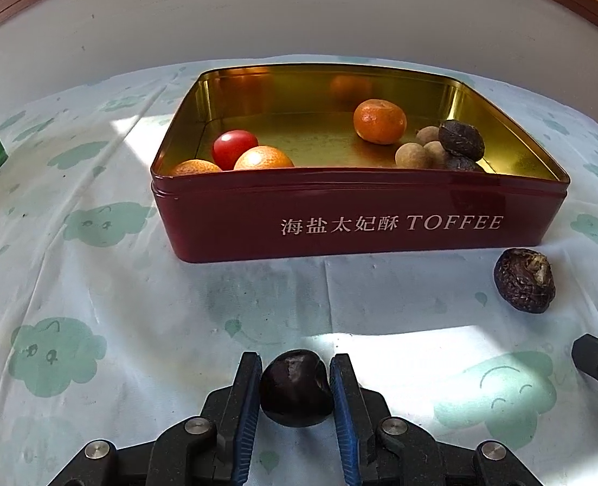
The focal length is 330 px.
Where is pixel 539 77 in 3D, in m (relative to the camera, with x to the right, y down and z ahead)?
(0.531, -0.385, 0.533)

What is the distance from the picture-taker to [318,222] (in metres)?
0.154

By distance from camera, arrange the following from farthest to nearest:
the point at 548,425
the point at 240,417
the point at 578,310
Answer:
1. the point at 578,310
2. the point at 548,425
3. the point at 240,417

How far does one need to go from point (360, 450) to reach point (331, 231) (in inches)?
4.19

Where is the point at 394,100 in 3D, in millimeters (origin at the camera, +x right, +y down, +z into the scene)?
(89, -136, 287)

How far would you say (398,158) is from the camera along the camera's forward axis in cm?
21.6

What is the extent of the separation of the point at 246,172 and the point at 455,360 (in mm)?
119

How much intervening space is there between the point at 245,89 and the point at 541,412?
0.308 m

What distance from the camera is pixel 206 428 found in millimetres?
71

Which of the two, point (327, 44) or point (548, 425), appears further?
point (327, 44)

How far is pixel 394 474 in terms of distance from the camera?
6.0 cm

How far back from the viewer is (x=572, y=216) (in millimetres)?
206

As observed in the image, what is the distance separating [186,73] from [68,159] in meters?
0.226

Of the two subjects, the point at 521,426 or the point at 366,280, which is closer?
the point at 521,426

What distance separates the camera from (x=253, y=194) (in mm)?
140

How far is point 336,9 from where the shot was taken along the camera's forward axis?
0.492m

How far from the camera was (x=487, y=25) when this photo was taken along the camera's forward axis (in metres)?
0.479
